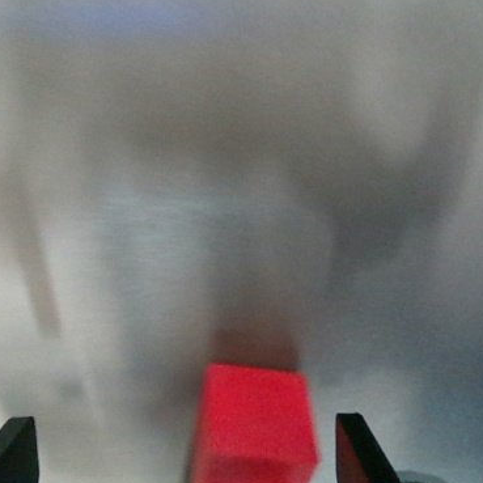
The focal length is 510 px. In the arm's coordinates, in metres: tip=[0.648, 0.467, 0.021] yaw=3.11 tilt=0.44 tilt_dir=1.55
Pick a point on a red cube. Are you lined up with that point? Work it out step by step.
Red cube: at (250, 443)
Going straight down, the gripper lands at: (189, 356)
Error right in the picture: about 0.020 m
Error up in the picture: about -0.004 m
Picture right, in the arm's axes = (cos(yaw), sin(yaw)) = (cos(3.11), sin(3.11)) = (-1.000, 0.032)
Picture up, in the arm's axes = (-sin(yaw), cos(yaw)) = (-0.032, -1.000)
Move = error right * picture right + error up * picture up = 0.020 * (-1.000, 0.032) + (-0.004) * (-0.032, -1.000) = (-0.020, 0.005) m
Target = tip + move = (0.648, 0.467) + (-0.020, 0.005) = (0.628, 0.472) m
Distance to move = sqrt((-0.020)^2 + 0.005^2) = 0.021 m
Lined up (within 0.02 m)? 0.021 >= 0.02, so no
